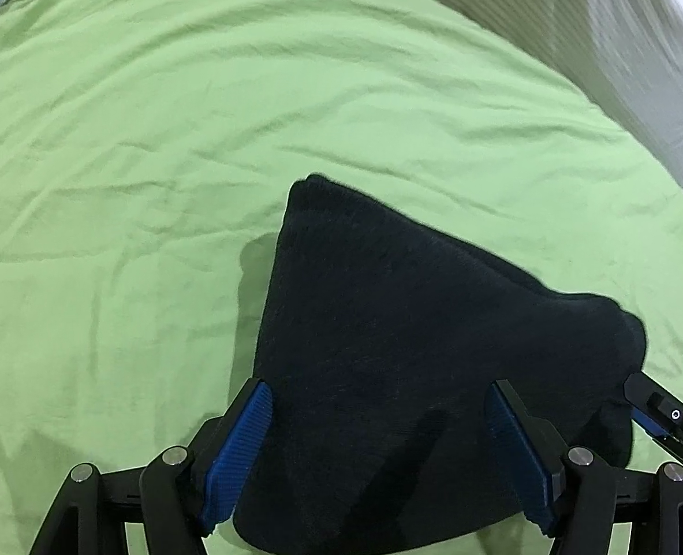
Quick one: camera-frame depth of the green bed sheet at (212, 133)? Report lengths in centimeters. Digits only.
21.4
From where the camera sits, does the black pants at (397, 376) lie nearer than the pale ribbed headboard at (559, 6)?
yes
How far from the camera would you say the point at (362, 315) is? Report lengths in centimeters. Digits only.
15.0
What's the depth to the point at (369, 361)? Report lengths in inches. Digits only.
5.7
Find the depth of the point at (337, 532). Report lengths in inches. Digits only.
4.8
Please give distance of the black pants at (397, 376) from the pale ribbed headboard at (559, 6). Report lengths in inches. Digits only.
19.5
